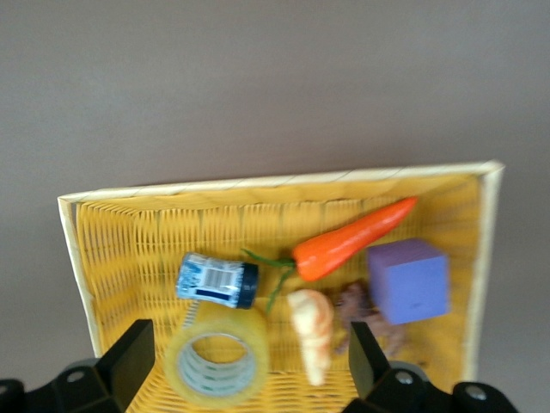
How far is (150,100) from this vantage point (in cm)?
33.1

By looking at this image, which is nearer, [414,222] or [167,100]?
[167,100]

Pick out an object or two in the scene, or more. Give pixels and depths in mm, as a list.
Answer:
- tape (216,363): 406 mm
- purple cube (410,280): 317 mm

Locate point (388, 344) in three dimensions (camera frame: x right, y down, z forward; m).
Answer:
(0.125, 0.154, 0.372)

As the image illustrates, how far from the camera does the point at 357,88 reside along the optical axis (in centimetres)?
33.3

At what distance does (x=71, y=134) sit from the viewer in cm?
33.7

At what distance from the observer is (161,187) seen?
0.286 metres

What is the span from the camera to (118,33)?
0.316m

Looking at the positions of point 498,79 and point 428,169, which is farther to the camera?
point 498,79

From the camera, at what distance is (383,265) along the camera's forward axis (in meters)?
0.322

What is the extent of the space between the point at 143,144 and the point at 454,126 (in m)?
0.323

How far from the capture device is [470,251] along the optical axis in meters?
0.322

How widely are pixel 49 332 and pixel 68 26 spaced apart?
338 mm

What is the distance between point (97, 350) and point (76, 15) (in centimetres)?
32.4

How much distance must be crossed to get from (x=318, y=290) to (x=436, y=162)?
19.0cm

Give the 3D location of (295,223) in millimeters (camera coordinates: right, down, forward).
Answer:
(19, 17, 360)

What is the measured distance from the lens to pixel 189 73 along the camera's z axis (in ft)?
1.069

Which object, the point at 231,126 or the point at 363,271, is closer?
the point at 231,126
